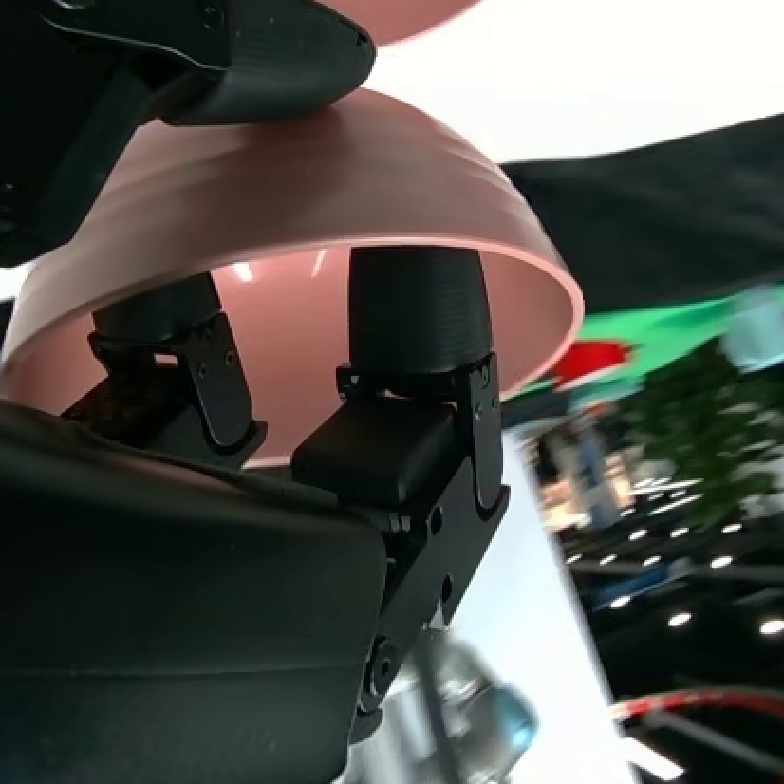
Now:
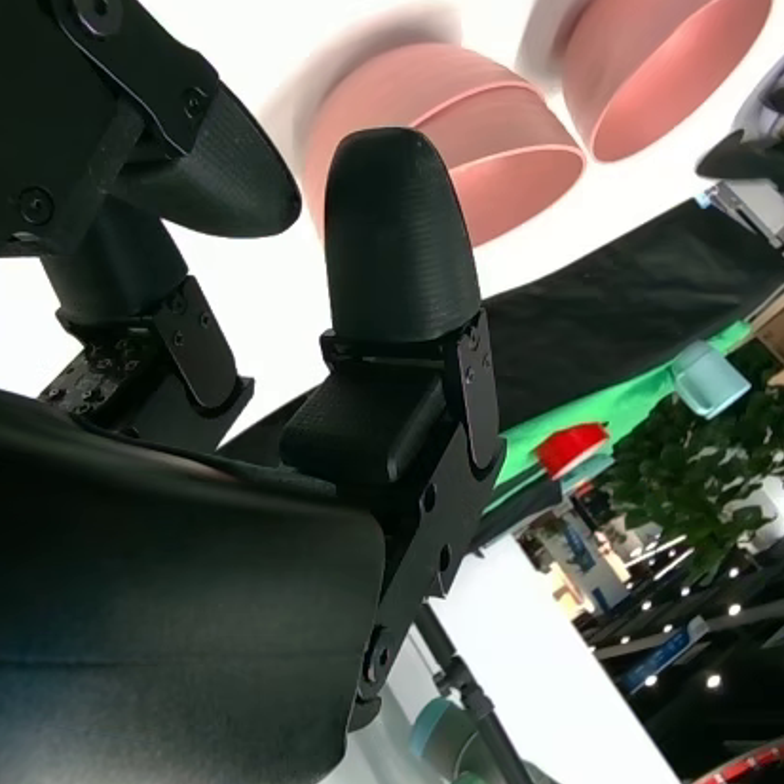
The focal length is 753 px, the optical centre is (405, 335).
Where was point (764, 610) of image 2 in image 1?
[749, 570]
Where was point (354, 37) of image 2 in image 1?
out of view
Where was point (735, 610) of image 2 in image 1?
[721, 562]
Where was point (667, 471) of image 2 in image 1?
[696, 416]
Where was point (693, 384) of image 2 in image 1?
[747, 330]
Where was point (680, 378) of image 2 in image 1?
[734, 319]
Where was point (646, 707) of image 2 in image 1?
[605, 625]
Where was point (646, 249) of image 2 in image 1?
[741, 166]
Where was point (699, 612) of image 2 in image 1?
[686, 554]
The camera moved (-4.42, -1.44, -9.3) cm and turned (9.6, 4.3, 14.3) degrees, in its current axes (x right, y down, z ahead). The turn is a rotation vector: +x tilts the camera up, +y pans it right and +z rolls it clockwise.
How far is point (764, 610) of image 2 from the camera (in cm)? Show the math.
Same point in image 1: (749, 570)
Lens distortion: small
Corrected for the turn = (749, 570) rotated by (-9.6, -4.3, -14.3) degrees = (765, 614)
Shift in y = 614 − 610 = 4 px, too small to triangulate
Depth ≈ 468.6 cm
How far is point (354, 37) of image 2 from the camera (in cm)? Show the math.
Same point in image 1: out of view, so can't triangulate
Depth ≈ 31.3 cm
